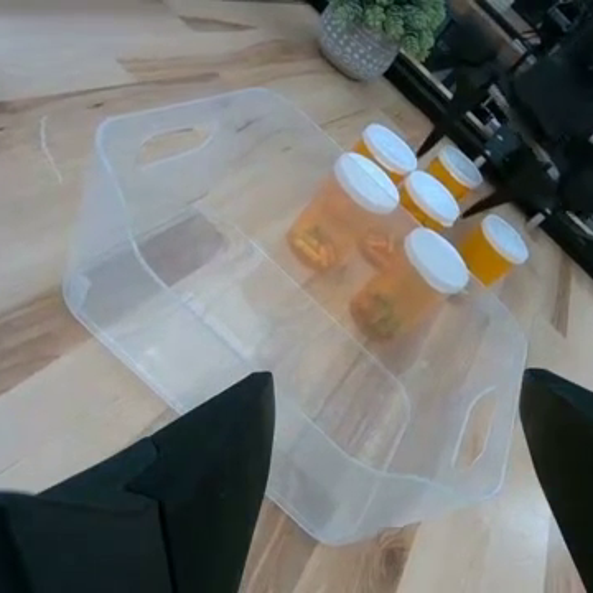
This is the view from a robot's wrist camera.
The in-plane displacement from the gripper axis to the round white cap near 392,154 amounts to 15 mm right and 25 mm up.
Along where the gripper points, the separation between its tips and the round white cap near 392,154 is 284 mm.
